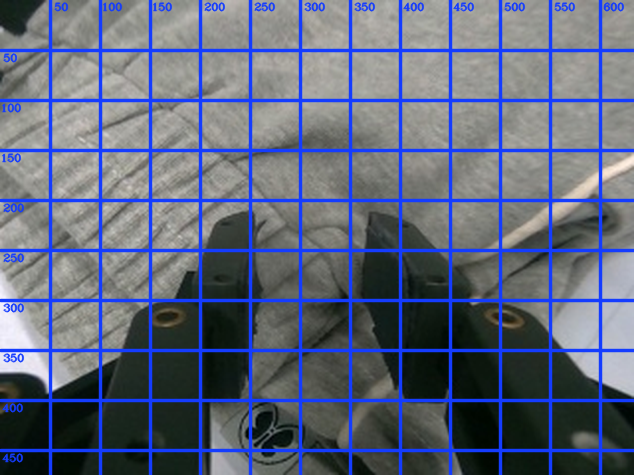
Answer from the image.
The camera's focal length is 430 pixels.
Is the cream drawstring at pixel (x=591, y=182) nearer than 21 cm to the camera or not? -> Yes
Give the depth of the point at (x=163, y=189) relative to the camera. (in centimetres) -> 9.8 cm
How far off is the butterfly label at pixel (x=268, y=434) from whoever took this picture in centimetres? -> 10.3 cm
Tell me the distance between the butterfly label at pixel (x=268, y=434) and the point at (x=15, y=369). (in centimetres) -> 8.0 cm
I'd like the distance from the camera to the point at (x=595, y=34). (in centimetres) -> 11.4 cm
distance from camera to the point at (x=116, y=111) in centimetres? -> 10.7 cm
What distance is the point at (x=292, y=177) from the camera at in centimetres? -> 10.3 cm
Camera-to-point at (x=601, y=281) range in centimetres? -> 13.0 cm
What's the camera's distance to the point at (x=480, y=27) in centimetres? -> 12.1 cm
